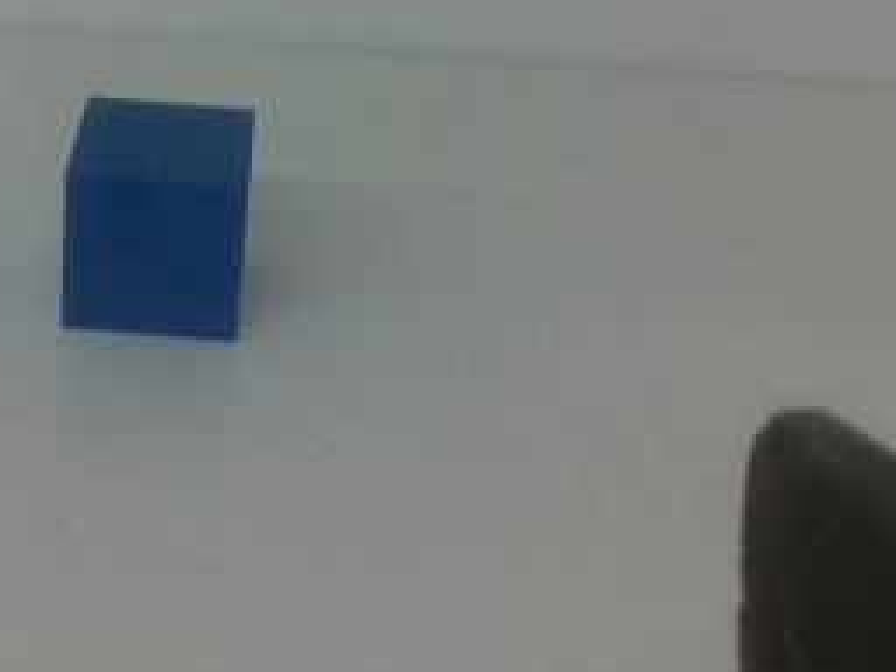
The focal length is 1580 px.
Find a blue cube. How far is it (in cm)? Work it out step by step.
Position in the image: (166, 155)
Endpoints: (146, 330), (165, 103)
Apparent size = sqrt((165 - 146)^2 + (330 - 103)^2) = 228 px
True size ≈ 6.7 cm
Depth = focal length * true size / apparent size = 1580 * 6.7 / 228 = 46.4 cm
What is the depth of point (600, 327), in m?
0.48
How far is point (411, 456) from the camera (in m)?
0.42
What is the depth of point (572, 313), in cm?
48.4
